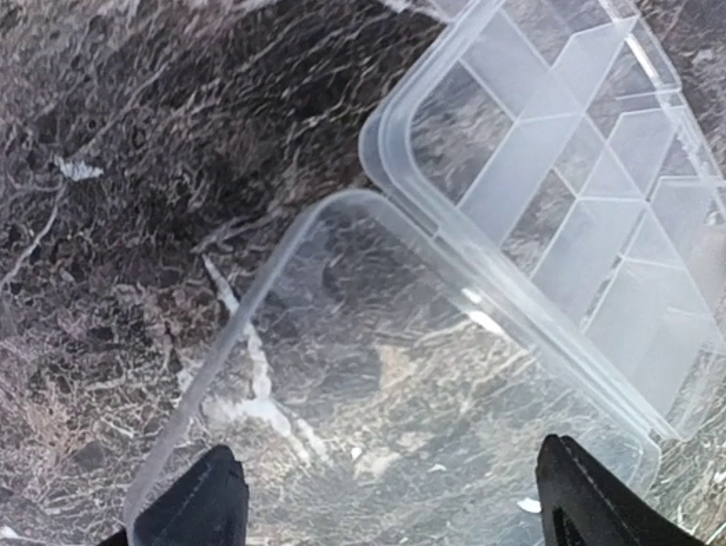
Question: from the fingertips, is the lid at x=381, y=401 under 0.017 m away
Answer: no

